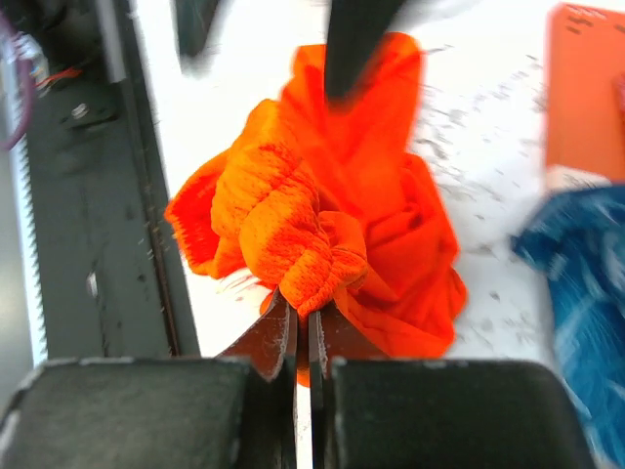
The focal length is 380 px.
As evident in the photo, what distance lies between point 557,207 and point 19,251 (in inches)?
20.07

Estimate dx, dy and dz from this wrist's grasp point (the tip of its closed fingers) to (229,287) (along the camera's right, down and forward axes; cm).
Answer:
(-8.1, 3.2, 23.7)

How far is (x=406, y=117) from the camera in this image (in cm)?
41.8

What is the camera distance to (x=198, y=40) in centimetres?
12.0

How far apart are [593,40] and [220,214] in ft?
1.763

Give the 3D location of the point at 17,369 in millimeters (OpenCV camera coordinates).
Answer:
(-280, 128, 360)

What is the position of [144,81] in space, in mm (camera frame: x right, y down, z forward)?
(-196, -181, 445)

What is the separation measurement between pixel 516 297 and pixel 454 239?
9.3cm

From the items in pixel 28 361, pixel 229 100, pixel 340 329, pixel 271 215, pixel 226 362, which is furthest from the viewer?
pixel 229 100

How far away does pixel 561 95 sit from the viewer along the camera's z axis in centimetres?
43.7

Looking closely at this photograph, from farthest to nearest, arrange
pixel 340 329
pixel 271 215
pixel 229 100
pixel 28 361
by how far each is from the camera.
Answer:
pixel 229 100, pixel 28 361, pixel 271 215, pixel 340 329

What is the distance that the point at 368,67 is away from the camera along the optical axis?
159 millimetres

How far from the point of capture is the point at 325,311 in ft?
0.351

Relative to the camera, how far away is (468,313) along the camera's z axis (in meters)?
0.384

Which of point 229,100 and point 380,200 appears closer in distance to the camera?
point 380,200

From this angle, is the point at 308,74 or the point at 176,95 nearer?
the point at 308,74

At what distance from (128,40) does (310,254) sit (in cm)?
47.7

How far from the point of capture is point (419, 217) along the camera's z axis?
37.3 cm

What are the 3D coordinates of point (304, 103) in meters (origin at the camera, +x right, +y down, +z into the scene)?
(-0.007, -0.138, 0.398)

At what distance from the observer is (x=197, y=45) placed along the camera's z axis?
0.397 ft

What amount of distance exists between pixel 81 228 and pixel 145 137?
12.1cm

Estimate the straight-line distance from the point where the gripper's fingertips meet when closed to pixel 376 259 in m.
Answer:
0.219

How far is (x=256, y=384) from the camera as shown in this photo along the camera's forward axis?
41 millimetres

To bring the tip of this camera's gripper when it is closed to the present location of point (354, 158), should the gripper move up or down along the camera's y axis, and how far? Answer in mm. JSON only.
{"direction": "up", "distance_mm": 100}

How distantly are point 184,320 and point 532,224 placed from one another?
1.103 ft

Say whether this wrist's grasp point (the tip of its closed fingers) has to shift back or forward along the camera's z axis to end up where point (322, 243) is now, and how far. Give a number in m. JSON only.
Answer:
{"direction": "back", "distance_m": 0.030}
